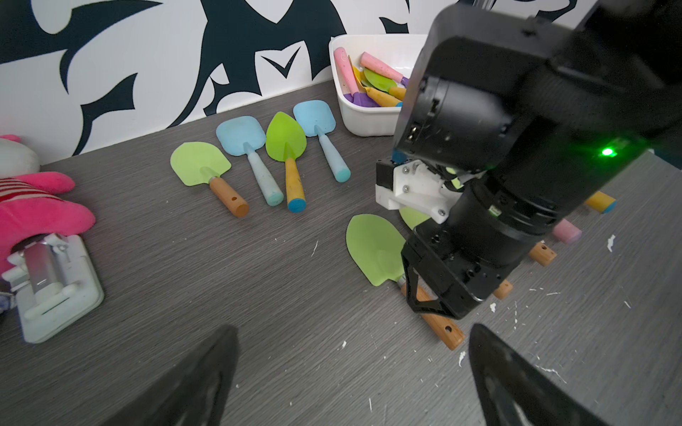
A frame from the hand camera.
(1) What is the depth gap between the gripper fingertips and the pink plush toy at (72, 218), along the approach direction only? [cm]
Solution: 19.6 cm forward.
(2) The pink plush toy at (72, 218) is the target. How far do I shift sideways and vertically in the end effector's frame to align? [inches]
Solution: Shift 13.5 in left and 2.4 in down.
